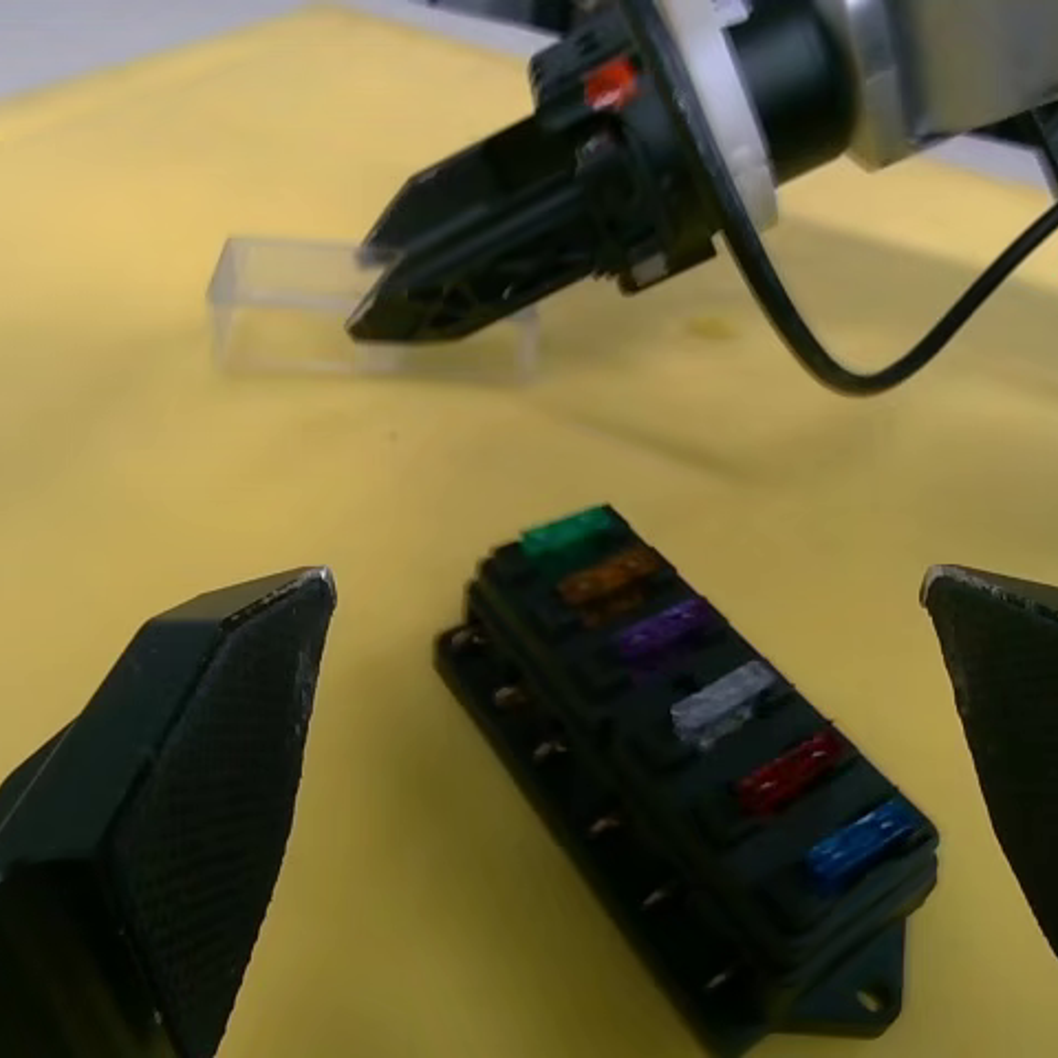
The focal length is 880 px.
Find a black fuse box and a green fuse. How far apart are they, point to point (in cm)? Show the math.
Black fuse box: pixel (761, 865), depth ≈ 13.6 cm
Green fuse: pixel (565, 534), depth ≈ 18.1 cm
Gap in the image plane ≈ 5.9 cm
Depth gap = 18.1 − 13.6 = 4.5 cm
Distance = √(gap in the image plane² + depth gap²) = √(5.9² + 4.5²) = 7.4 cm
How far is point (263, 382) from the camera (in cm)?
25.1
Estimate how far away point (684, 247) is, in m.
0.221
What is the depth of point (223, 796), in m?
0.071
